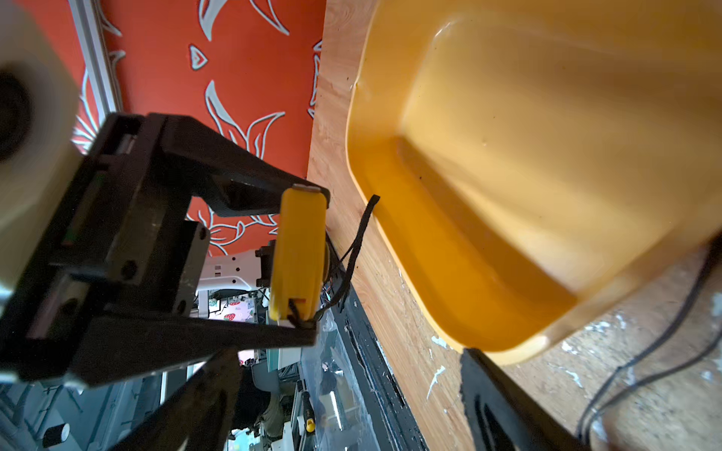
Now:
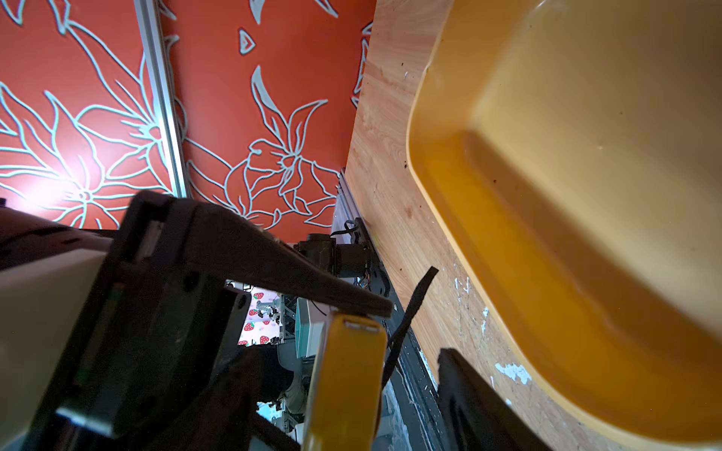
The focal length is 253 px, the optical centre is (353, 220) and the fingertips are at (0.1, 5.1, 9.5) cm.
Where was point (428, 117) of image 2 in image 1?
[363, 124]
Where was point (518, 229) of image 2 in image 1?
[438, 217]
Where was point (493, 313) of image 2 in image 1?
[414, 292]
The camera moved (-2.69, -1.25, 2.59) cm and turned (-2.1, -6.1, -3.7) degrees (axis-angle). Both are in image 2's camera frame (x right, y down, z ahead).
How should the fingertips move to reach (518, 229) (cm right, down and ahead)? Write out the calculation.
Match in image 1: (438, 217)
Lens distortion: small
With the camera's turn undone = (438, 217) rotated by (2.1, 6.1, 3.7) degrees = (470, 214)
Parallax in x = 470 − 518 = -48 px
Pixels from centre = 470 − 353 = 117 px
Depth = (focal length × move right − pixels from centre × move ahead) / parallax = (253 × (-2.69) − 117 × 2.59) / (-48) = (-680.57 − 303.03) / (-48) = -983.6 / (-48) = 20.5 cm
Right of the camera = (x − centre x) × depth / focal length = (518 − 353) × 20.5 / 253 = 13.4 cm
Down from the camera = (y − centre y) × depth / focal length = (229 − 220) × 20.5 / 253 = 0.7 cm
From the fingertips = (right, down, depth) − fingertips = (13.4, 0.7, 20.5) − (0.1, 5.1, 9.5) = (13.3, -4.4, 11.0) cm
Would closing now pinch that exact spot? no
